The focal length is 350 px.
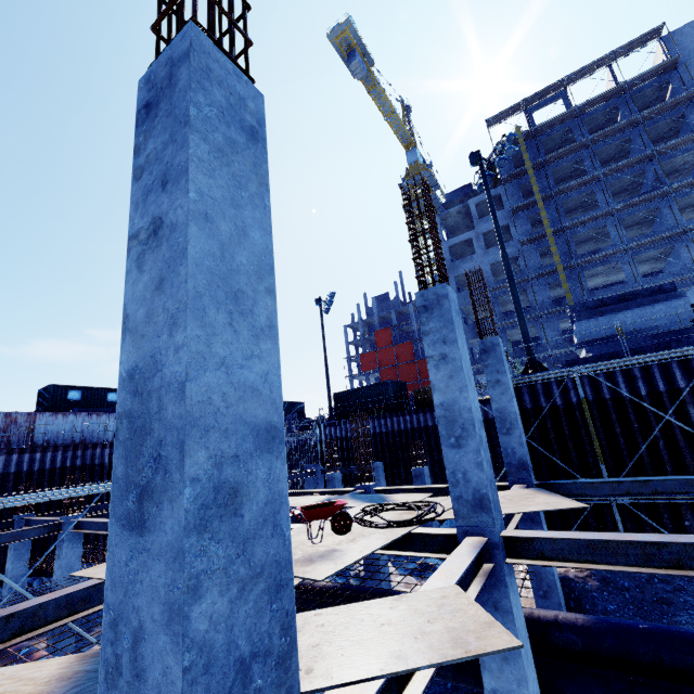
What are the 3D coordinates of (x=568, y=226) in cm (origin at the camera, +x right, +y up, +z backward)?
(2147, 1171, -3359)

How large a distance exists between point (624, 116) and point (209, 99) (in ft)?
156

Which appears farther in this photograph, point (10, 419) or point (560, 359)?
point (560, 359)

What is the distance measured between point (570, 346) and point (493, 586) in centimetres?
3452

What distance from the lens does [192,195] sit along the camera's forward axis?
5.90 feet

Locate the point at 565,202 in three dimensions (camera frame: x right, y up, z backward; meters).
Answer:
(23.22, 15.38, -36.88)

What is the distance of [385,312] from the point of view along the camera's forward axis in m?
73.2

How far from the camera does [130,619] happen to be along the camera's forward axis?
57.1 inches

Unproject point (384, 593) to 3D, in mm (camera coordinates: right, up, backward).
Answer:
(912, -6015, -8461)

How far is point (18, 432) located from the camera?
21.2 meters

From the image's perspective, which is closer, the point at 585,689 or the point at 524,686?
the point at 524,686

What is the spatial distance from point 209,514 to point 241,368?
2.25ft

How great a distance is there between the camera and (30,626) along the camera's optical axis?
4.60 meters

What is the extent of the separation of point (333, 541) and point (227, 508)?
4.74m

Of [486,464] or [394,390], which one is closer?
[486,464]

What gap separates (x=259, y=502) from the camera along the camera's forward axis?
169 cm

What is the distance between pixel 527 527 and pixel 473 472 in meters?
5.39

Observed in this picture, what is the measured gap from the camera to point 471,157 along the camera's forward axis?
675 inches

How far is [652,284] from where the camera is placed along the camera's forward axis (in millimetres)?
29453

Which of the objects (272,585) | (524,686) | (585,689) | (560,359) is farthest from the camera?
(560,359)

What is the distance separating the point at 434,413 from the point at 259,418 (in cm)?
2300

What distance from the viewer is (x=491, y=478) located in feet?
18.5

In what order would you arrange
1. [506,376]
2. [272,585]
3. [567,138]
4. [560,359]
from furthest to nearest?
[567,138]
[560,359]
[506,376]
[272,585]
